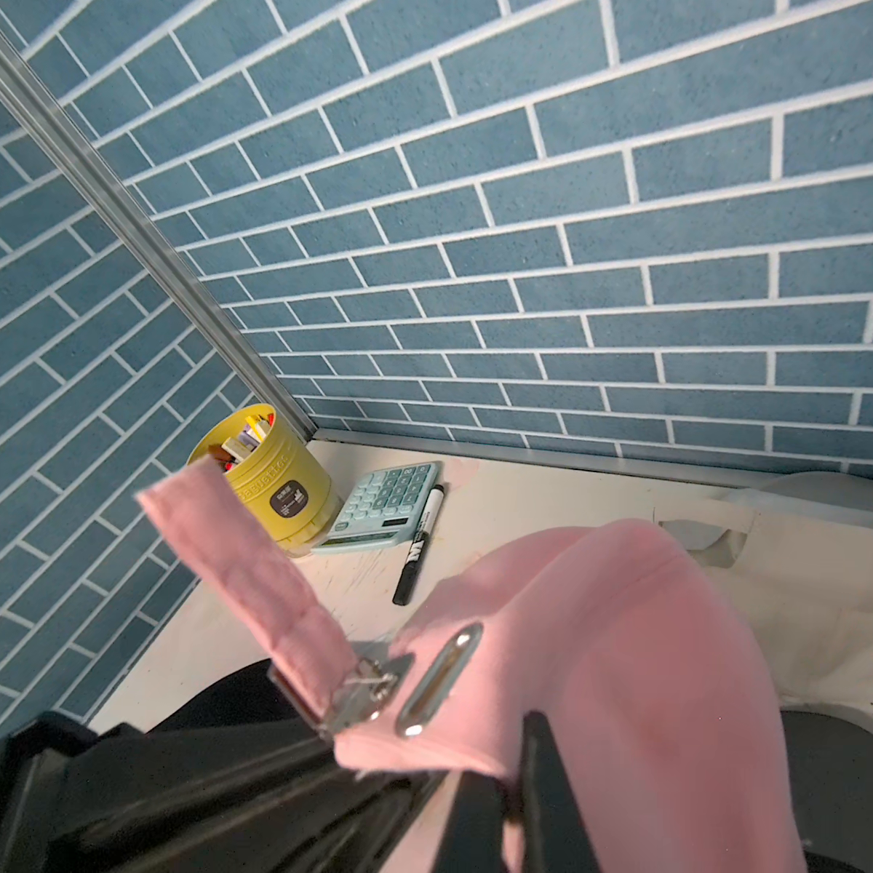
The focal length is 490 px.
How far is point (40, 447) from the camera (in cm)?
58.5
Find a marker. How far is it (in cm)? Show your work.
Position in the image: (438, 489)
Opposite edges: (399, 605), (439, 485)
Size in pixels = √((439 - 399)² + (605 - 485)²) = 126 px
True size ≈ 14.3 cm
Distance = focal length · true size / size in pixels = 490 · 14.3 / 126 = 55.6 cm
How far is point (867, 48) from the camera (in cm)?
25.9
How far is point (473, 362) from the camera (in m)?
0.566
